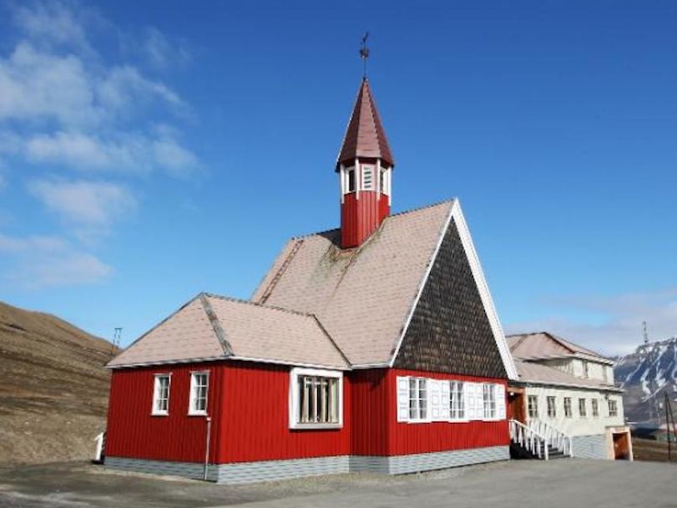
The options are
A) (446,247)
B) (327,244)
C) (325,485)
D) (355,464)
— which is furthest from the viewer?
(327,244)

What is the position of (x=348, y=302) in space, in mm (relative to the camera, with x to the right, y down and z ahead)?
(427, 1963, 25034)

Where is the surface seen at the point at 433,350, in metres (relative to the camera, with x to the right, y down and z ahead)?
(3.70, 3.75, 23.55)

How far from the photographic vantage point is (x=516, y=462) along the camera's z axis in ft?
85.3

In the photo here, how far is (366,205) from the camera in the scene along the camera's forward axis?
28909 millimetres

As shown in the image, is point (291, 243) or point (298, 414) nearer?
point (298, 414)

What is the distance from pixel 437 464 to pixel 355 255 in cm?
976

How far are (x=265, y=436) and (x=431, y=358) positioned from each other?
7.21 m

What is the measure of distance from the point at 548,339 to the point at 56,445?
33454 millimetres

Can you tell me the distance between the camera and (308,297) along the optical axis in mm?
27107

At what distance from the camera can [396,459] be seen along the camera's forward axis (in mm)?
20988

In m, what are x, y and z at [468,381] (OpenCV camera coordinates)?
(5.49, 5.37, 25.45)

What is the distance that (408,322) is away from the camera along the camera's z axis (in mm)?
22271

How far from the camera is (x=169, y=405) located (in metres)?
20.2

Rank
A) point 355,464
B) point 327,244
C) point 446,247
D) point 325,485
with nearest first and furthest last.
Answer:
point 325,485, point 355,464, point 446,247, point 327,244

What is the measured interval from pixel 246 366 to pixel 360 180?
12.7 meters

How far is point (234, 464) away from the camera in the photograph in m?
18.4

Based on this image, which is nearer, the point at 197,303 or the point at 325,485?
the point at 325,485

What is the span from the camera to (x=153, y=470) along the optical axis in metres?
20.0

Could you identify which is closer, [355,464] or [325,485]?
[325,485]

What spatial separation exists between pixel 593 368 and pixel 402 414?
96.0 feet

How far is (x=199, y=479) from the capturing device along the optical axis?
18502 mm

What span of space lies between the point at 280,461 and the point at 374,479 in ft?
10.2
